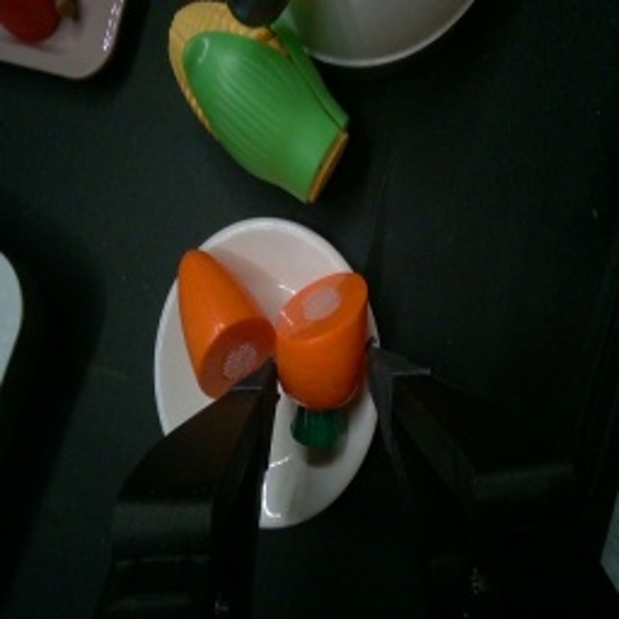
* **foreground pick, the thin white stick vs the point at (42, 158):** not visible
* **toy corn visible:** yes
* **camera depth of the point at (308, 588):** 17.0 centimeters
